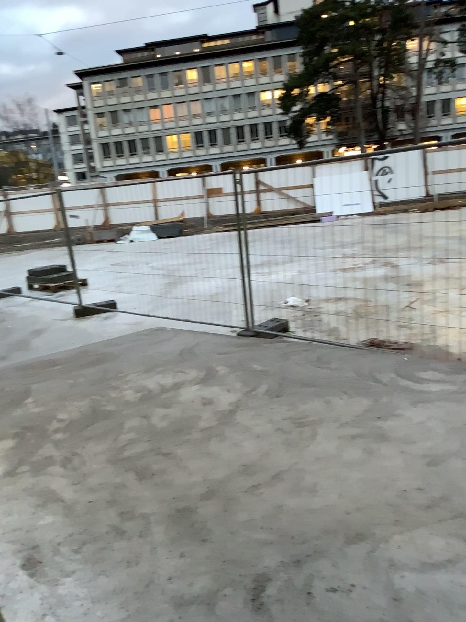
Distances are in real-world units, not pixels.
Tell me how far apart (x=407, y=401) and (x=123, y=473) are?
6.29 feet

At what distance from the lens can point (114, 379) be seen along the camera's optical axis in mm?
4797

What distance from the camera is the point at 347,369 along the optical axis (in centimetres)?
432

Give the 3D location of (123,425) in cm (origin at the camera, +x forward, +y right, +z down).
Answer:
(367, -77, 86)

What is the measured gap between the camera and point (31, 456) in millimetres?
3330

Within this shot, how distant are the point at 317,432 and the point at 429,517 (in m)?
1.04

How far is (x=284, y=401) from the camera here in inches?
149

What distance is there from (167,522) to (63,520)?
1.77ft

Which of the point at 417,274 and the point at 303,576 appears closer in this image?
the point at 303,576

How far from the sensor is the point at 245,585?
6.26 ft

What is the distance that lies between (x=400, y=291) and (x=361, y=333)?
60 centimetres

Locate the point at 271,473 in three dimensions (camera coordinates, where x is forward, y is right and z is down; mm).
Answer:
(2730, 212, 898)

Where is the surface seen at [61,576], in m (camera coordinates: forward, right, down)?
(2.08, -0.69, 1.10)

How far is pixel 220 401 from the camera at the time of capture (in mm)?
3926

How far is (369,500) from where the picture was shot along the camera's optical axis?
7.73ft

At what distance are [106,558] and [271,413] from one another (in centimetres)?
166

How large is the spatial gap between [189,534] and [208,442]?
0.97 m

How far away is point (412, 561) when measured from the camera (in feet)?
6.33

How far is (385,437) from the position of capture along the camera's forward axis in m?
2.99
